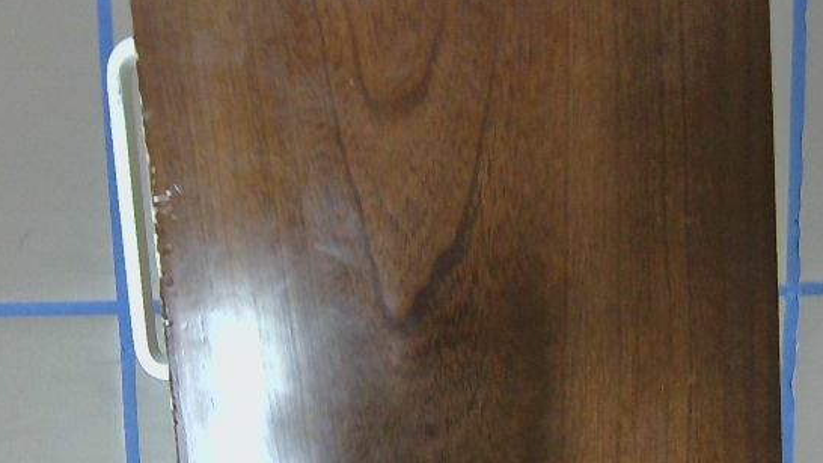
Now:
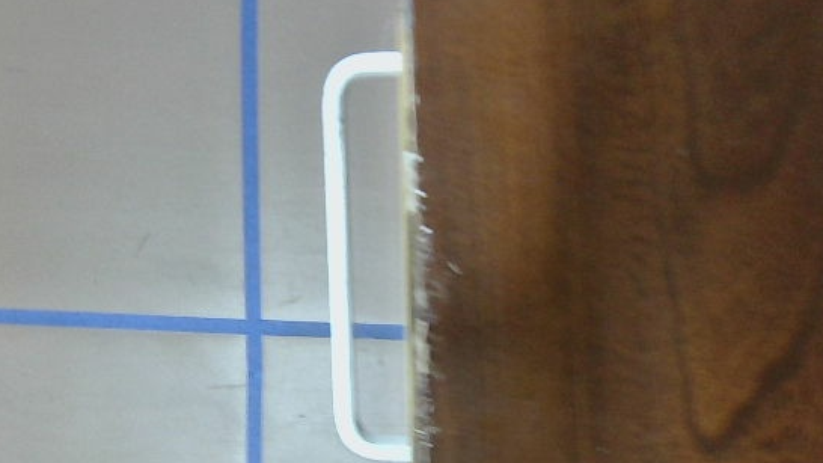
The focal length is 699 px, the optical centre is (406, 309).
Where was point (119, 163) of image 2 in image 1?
[4, 174]
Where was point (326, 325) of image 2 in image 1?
hidden
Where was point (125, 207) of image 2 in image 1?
[10, 210]
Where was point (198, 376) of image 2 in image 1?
[76, 354]
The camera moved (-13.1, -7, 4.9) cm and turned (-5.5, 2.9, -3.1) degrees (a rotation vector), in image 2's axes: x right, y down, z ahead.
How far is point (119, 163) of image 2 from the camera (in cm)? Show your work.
Same point in image 1: (4, 174)
Lens distortion: small
Corrected for the turn = (4, 174) rotated by (5.5, -2.9, 3.1) degrees = (-45, 73)
Disparity in x = -45 − 119 = -164 px
Pixels from centre = -45 − 406 = -451 px
Depth = (focal length × move right − pixels from centre × move ahead) / disparity = (699 × (-13.1) − (-451) × 4.9) / (-164) = (-9156.9 − (-2209.9)) / (-164) = -6947 / (-164) = 42.4 cm
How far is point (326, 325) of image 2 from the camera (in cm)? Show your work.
Same point in image 1: hidden, so can't triangulate
Depth ≈ 43.3 cm
